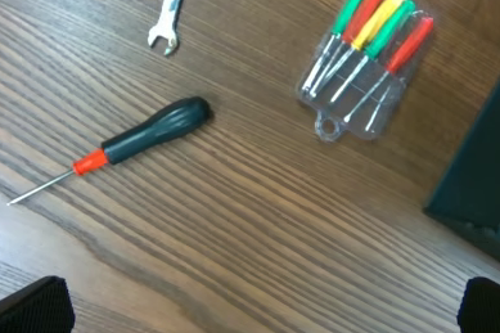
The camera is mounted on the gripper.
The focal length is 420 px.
### distance from camera to the screwdriver near (x=179, y=120)?
280 millimeters

### The small silver wrench is how far from the camera?
290 millimeters

### How big is the sideways gap from the hand to the screwdriver near (x=179, y=120), and which way?
left 60 millimeters

### Find the gripper-frame vertical offset from the pointing axis to the small silver wrench.
up 18 millimeters

